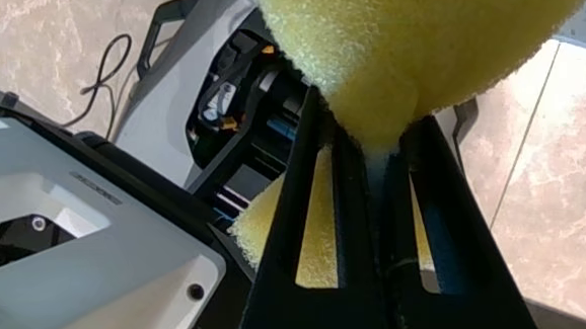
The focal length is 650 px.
Operator: Pixel (198,149) is less than 2 metres from camera, true? Return a boolean.
Robot: true
Operator: distance camera pixel (276,124)
In m, please. Just the number.
Robot: 1.080
Operator: what depth is pixel (409,74) at
In m, please. Just the number.
Robot: 0.097
Operator: the depth at pixel (184,169)? In m, please. Just the number.
Robot: 1.186
Operator: Report the depth difference of pixel (2,51) with respect to pixel (539,149). In m, please. Just the number.
Robot: 0.358
Operator: How far away does pixel (234,118) sit from the point where this was shot? In m, please. Just the number.
Robot: 1.127
Operator: Distance between pixel (234,118) and pixel (409,74) please
In m, please. Just the number.
Robot: 1.039
